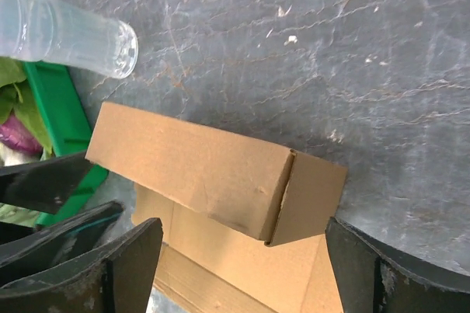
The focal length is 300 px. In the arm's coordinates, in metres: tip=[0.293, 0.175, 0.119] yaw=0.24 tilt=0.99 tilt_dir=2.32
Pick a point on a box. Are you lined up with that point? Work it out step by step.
Box: pixel (252, 290)
Where the gripper would land if lowered straight down: (250, 221)
Offset right in the picture ≈ -0.073 m
Offset up in the picture ≈ -0.090 m
Picture right, in the arm's axes = (cos(yaw), sin(yaw)) = (cos(0.24), sin(0.24)) = (0.971, 0.238)
Picture up, in the arm's axes = (-sin(yaw), cos(yaw)) = (-0.238, 0.971)
Move = offset right × picture right + offset up × picture up = -0.073 × (0.971, 0.238) + (-0.090) × (-0.238, 0.971) = (-0.049, -0.105) m
New position = tip + move = (0.293, 0.175) + (-0.049, -0.105) = (0.244, 0.070) m
Length of the move = √((-0.049)² + (-0.105)²) = 0.116 m
Lined up (within 0.02 m)? 0.116 ≥ 0.02, so no
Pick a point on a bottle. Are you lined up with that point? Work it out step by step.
Bottle: pixel (52, 31)
Where the gripper would land if lowered straight down: (250, 221)
Offset right in the picture ≈ -0.223 m
Offset up in the picture ≈ 0.153 m
Picture right, in the arm's axes = (cos(yaw), sin(yaw)) = (cos(0.24), sin(0.24)) = (0.971, 0.238)
Picture up, in the arm's axes = (-sin(yaw), cos(yaw)) = (-0.238, 0.971)
Move = offset right × picture right + offset up × picture up = -0.223 × (0.971, 0.238) + 0.153 × (-0.238, 0.971) = (-0.253, 0.095) m
New position = tip + move = (0.293, 0.175) + (-0.253, 0.095) = (0.040, 0.270) m
Length of the move = √((-0.253)² + 0.095²) = 0.270 m
Lined up (within 0.02 m)? 0.270 ≥ 0.02, so no
